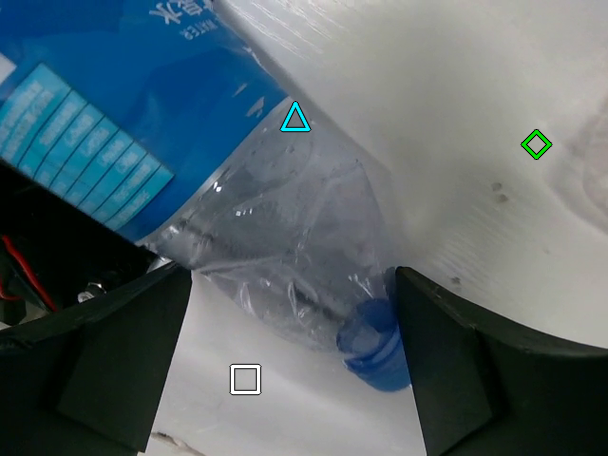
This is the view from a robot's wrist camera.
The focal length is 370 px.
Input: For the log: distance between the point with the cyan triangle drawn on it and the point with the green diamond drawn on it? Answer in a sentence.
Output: They're about 8.3 centimetres apart.
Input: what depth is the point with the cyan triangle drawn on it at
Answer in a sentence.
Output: I'd say 11.5 centimetres.
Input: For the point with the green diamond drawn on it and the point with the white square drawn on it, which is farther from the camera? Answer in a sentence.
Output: My answer is the point with the white square drawn on it.
